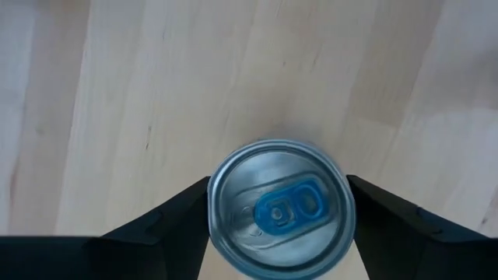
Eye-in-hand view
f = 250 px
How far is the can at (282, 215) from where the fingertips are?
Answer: roughly 2.1 centimeters
